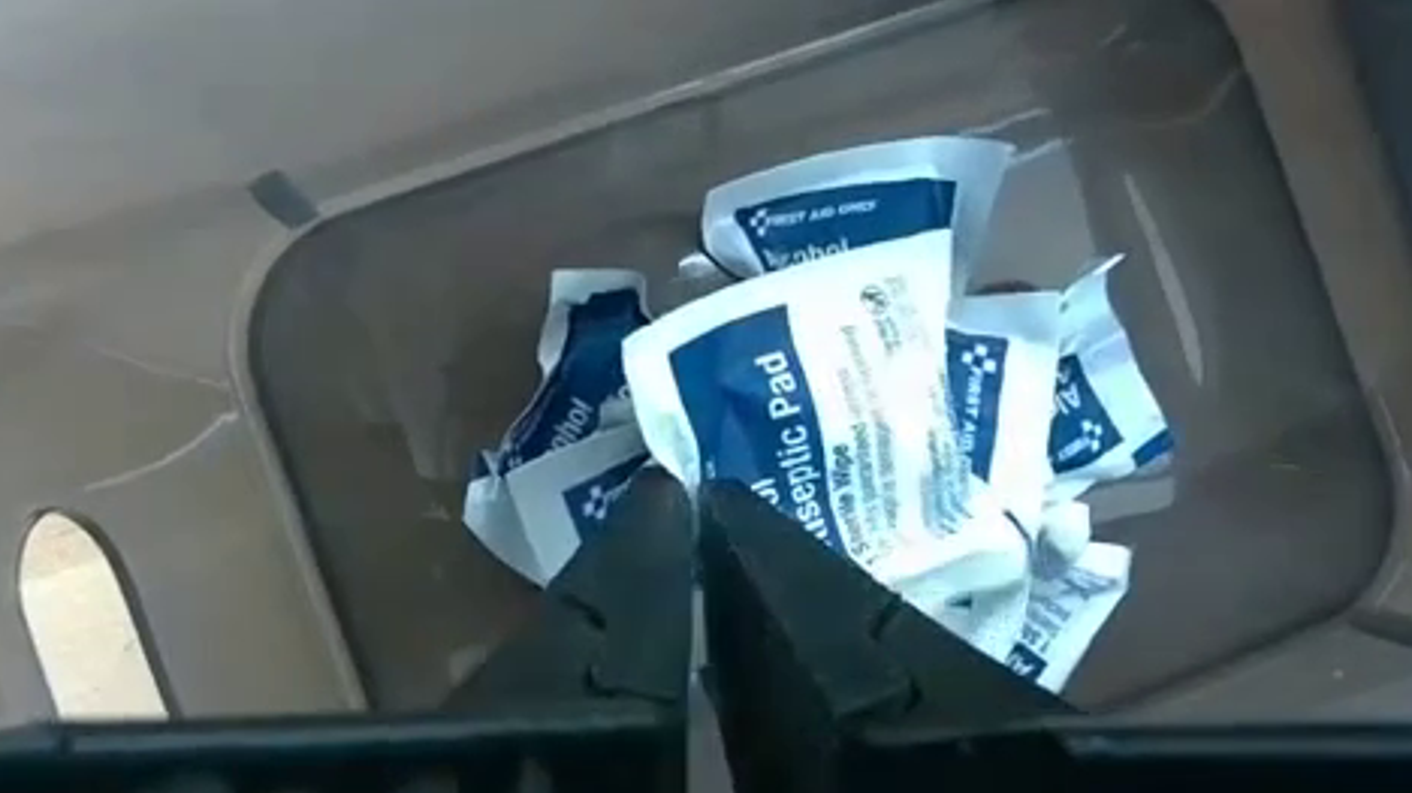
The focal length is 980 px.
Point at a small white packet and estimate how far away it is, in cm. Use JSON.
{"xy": [1105, 429], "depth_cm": 15.6}
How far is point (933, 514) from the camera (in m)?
0.136
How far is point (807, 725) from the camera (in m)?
0.067
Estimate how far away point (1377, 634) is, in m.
0.163
